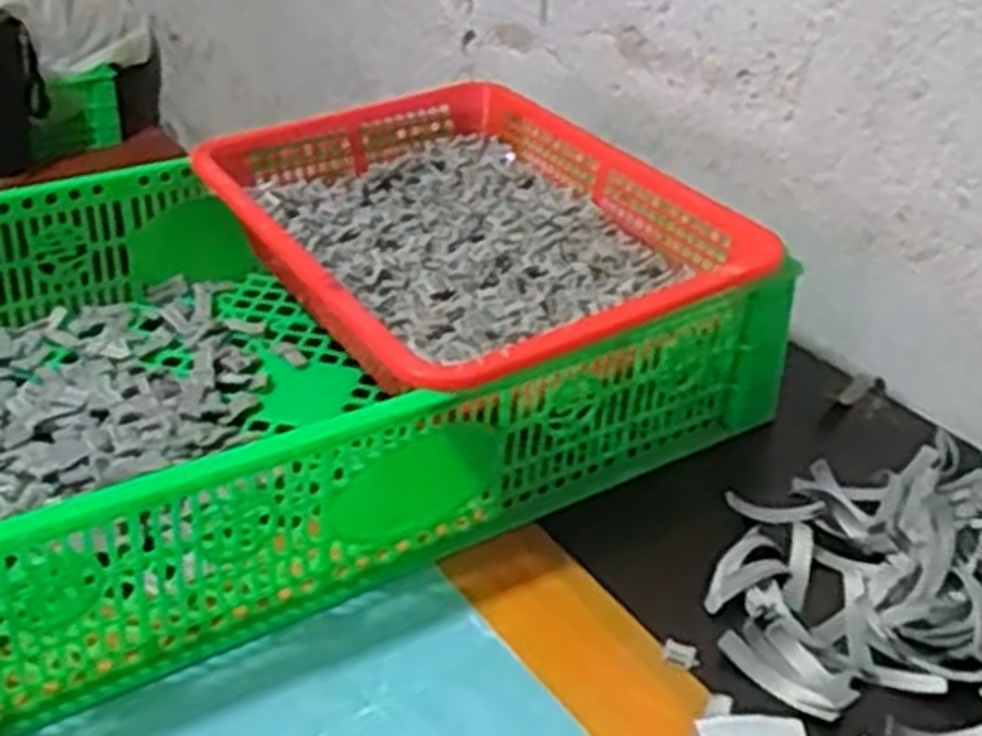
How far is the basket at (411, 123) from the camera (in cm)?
66.1
